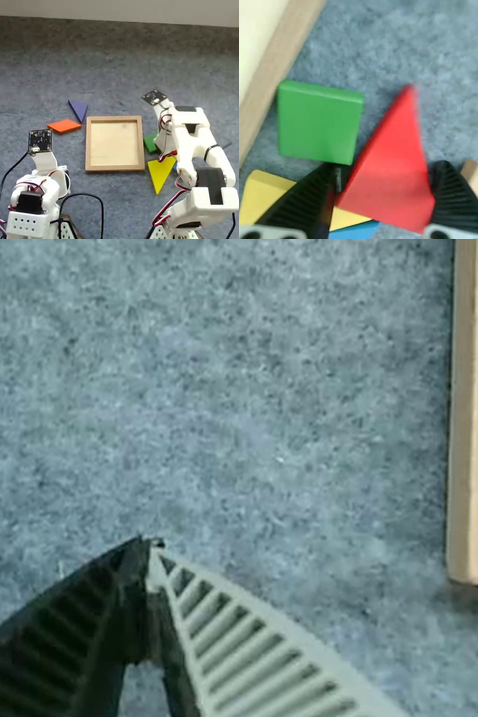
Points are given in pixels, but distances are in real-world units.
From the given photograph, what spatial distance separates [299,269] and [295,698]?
0.076 meters

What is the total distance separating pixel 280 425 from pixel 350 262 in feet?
0.104

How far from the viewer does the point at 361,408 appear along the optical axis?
13.6 centimetres

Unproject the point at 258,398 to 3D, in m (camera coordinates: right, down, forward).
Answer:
(0.003, -0.014, 0.134)

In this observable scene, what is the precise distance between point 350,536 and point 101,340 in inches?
2.15

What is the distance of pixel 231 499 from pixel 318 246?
0.154 feet

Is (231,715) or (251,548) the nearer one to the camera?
(231,715)

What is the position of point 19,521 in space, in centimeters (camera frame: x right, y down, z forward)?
(-3.7, 0.7, 12.7)

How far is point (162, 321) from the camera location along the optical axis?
0.131 m

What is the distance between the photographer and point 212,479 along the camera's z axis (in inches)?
5.20

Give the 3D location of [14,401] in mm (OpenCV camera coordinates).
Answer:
(-38, -13, 127)

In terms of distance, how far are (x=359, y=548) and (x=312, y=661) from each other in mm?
42

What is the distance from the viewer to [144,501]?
13.0cm

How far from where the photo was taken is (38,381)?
0.127 m

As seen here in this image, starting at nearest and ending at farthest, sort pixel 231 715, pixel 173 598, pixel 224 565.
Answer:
1. pixel 231 715
2. pixel 173 598
3. pixel 224 565

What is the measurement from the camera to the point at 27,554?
0.417 feet

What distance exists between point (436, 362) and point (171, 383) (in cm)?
4.7

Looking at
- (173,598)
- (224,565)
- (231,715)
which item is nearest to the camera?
(231,715)

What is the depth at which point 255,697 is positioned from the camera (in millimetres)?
91

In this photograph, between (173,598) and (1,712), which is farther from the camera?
(173,598)

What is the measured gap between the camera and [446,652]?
5.44 inches

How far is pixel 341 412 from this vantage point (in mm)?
136

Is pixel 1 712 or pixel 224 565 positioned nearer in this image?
pixel 1 712
